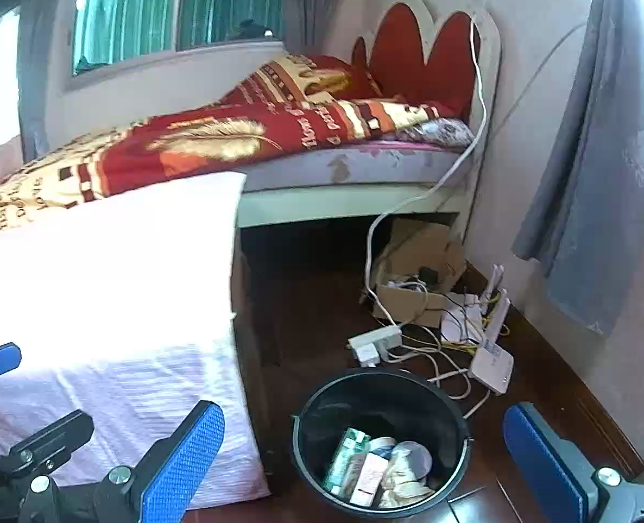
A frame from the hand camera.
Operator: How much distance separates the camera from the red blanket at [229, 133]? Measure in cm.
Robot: 76.7 cm.
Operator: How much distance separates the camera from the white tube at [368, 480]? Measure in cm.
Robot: 40.8 cm.
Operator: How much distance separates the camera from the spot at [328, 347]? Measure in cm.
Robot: 86.0 cm.
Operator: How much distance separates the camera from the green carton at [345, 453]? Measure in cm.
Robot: 47.2 cm.
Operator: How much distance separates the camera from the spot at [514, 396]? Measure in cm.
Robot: 68.2 cm.
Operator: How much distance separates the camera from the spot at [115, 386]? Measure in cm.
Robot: 28.9 cm.
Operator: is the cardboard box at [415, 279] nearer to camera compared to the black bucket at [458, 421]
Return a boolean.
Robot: False
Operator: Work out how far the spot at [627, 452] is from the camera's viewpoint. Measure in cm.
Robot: 42.4 cm.
